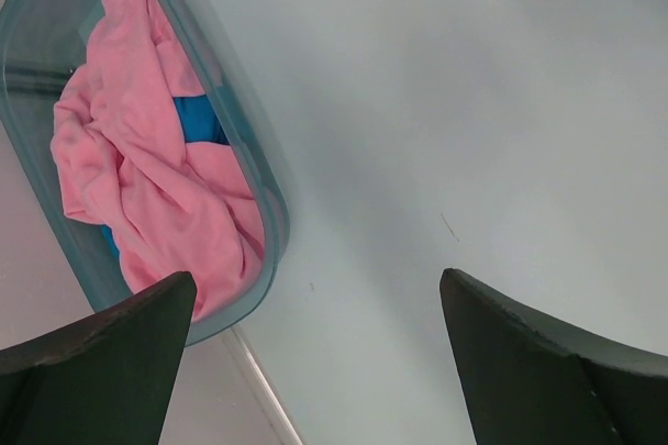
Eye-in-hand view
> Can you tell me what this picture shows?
It shows a bluish see-through plastic bin with crumpled pink and blue fabric inside, next to a pale surface, with two dark gripper fingers at the bottom.
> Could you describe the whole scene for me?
A see-through, bluish plastic container sits at the upper left, holding a crumpled pink cloth with bits of blue showing around it. The rest of the view is mostly a plain, pale surface with a few small marks. Two dark gripper fingers reach in from the lower left and lower right.
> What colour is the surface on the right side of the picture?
The surface is a pale greyish white.
> How far are the gripper fingertips from the pink t-shirt @ <152, 181>?
~10.3 inches
